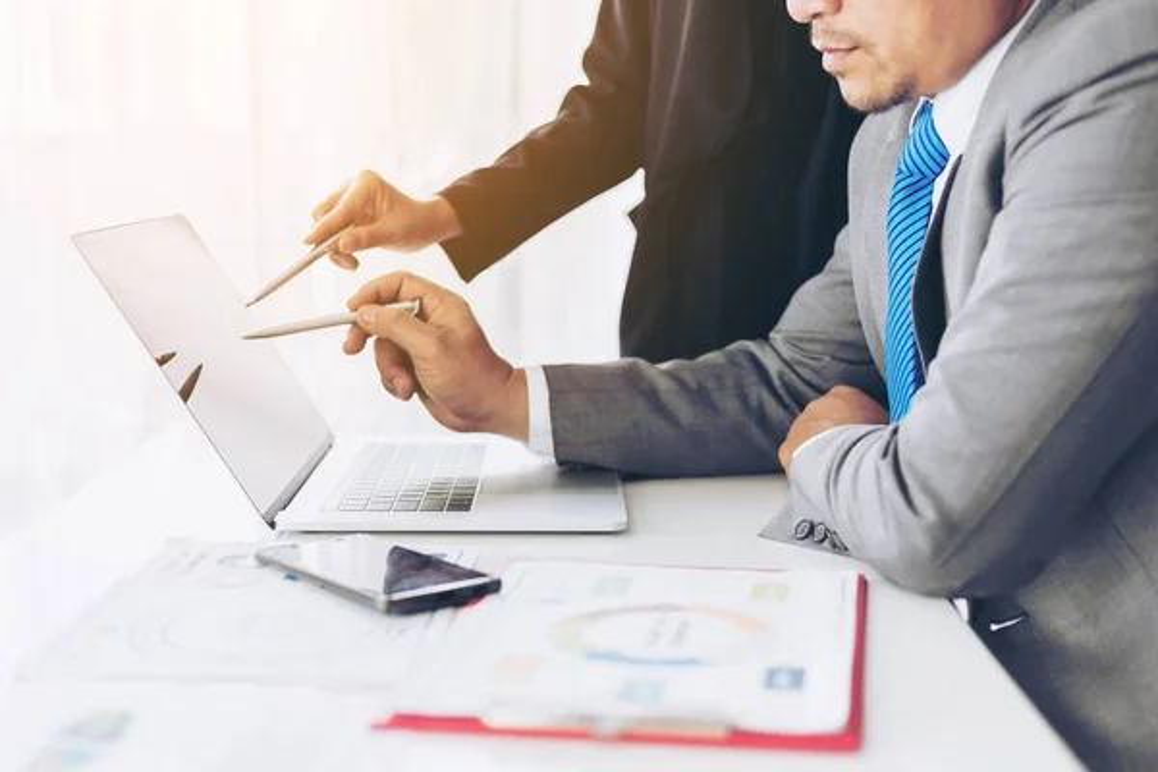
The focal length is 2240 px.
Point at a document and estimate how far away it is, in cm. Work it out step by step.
Location: (651, 651)
Edges: (404, 689), (855, 643)
Apparent size = √((855 - 404)² + (689 - 643)²) = 453 px
Physical size ≈ 24.0 cm
Distance from the camera = focal length × physical size / apparent size = 2240 × 24.0 / 453 = 118.7 cm
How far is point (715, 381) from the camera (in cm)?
164.4
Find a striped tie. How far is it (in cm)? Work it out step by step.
Location: (908, 257)
Edges: (892, 419), (927, 103)
Apparent size = √((927 - 892)² + (419 - 103)²) = 318 px
Physical size ≈ 21.2 cm
Distance from the camera = focal length × physical size / apparent size = 2240 × 21.2 / 318 = 149.3 cm
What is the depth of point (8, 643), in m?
1.230
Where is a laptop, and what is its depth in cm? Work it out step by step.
Location: (298, 429)
Edges: (74, 240), (622, 529)
Apparent size = √((622 - 74)² + (529 - 240)²) = 620 px
Physical size ≈ 42.6 cm
Distance from the camera = focal length × physical size / apparent size = 2240 × 42.6 / 620 = 153.9 cm
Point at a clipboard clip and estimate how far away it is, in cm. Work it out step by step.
Location: (612, 718)
Edges: (485, 713), (734, 726)
Apparent size = √((734 - 485)² + (726 - 713)²) = 249 px
Physical size ≈ 12.3 cm
Distance from the camera = focal length × physical size / apparent size = 2240 × 12.3 / 249 = 110.7 cm
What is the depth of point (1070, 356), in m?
1.251
